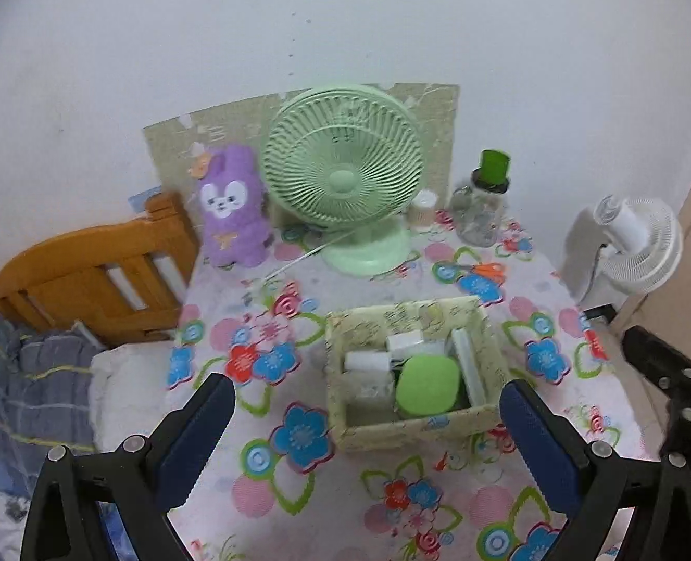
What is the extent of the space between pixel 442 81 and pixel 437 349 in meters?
0.467

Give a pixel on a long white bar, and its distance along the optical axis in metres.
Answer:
(468, 371), 0.362 metres

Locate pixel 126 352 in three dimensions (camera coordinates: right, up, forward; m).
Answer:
(-0.467, -0.148, 0.550)

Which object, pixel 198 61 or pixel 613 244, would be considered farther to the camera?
pixel 613 244

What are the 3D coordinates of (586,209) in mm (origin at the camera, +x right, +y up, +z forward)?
(701, 212, 725)

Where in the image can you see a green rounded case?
(427, 392)

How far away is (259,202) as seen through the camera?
55.1 centimetres

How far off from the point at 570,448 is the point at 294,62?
0.574m

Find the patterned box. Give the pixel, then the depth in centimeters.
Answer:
(416, 434), 29.2 centimeters

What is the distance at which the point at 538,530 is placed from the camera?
0.243 metres

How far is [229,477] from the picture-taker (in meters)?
0.334

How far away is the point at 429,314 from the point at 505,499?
0.263 meters

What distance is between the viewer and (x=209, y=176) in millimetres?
516

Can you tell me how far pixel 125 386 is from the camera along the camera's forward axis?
483mm

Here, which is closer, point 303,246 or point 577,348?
point 577,348

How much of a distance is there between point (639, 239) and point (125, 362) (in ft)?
4.010

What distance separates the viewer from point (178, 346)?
0.481 m

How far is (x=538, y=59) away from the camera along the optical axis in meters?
0.433

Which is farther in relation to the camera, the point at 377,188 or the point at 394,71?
the point at 394,71

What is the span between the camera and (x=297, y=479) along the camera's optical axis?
33.3 centimetres
